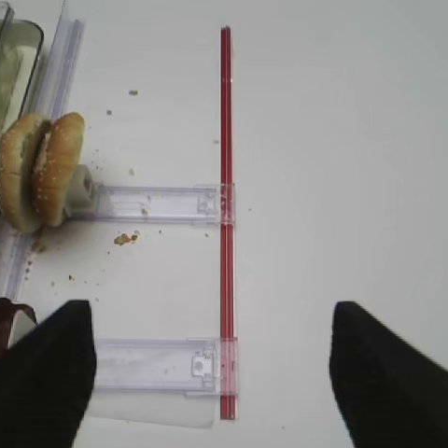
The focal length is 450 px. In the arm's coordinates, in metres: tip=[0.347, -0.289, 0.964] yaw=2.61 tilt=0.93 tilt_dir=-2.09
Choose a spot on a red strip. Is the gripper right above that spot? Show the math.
Red strip: at (228, 400)
Where the gripper would land: (214, 431)
Gap right in the image ~ 0.010 m
Gap up in the image ~ 0.019 m
Image right, in the arm's axes = (cos(yaw), sin(yaw)) = (cos(2.61), sin(2.61)) = (-0.862, 0.507)
Image up, in the arm's axes = (-sin(yaw), cos(yaw)) = (-0.507, -0.862)
Move = gap right * image right + gap up * image up = 0.010 * (-0.862, 0.507) + 0.019 * (-0.507, -0.862) = (-0.018, -0.011) m
New position = tip + move = (0.347, -0.289) + (-0.018, -0.011) = (0.329, -0.300) m
Distance to move = sqrt((-0.018)**2 + (-0.011)**2) = 0.021 m
Lined up (within 0.02 m)? 0.021 >= 0.02, so no
